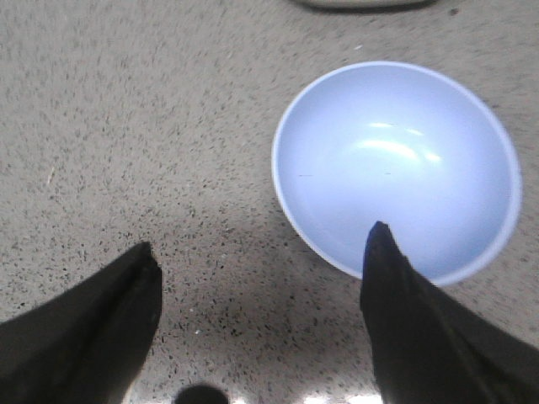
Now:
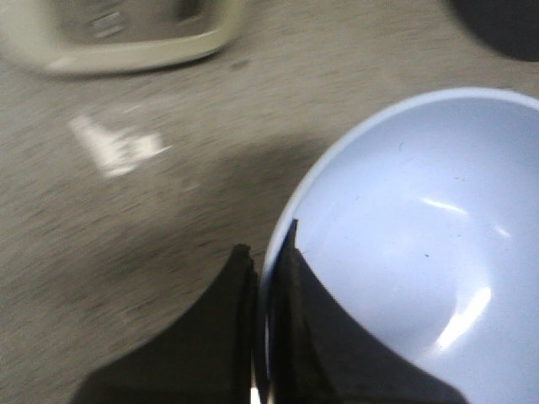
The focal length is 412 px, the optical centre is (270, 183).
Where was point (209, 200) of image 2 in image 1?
hidden
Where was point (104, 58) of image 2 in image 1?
out of view
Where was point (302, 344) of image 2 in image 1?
on the gripper
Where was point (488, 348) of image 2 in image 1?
out of view
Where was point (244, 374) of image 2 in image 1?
on the gripper
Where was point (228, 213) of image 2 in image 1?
hidden
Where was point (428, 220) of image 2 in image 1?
out of view
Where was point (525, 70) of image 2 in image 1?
out of view
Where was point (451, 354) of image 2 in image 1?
out of view
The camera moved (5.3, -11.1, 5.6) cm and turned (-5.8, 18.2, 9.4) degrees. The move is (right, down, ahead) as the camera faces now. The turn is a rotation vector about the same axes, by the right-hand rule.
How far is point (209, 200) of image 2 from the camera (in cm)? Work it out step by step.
Same point in image 1: hidden, so can't triangulate
Depth by eye ≈ 26.2 cm
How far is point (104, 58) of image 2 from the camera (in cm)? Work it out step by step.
Same point in image 1: out of view, so can't triangulate
Depth by eye ≈ 23.2 cm
